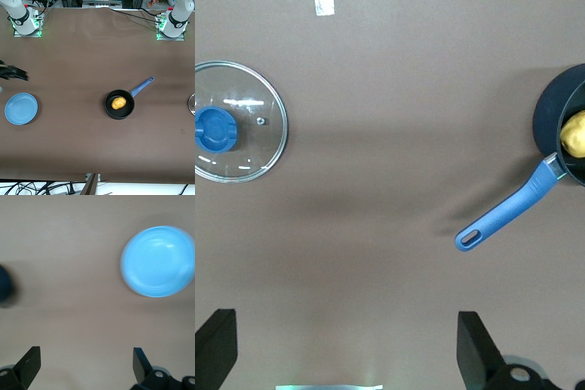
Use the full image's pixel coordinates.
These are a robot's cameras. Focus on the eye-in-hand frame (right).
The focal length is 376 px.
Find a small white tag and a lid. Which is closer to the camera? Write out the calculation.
Small white tag: pixel (324, 3), depth ≈ 48.3 cm
Lid: pixel (258, 149), depth ≈ 53.3 cm
Compare the depths: 48.3 < 53.3
Answer: small white tag
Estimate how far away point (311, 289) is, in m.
0.612
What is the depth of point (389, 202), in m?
0.572
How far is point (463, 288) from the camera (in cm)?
62.5
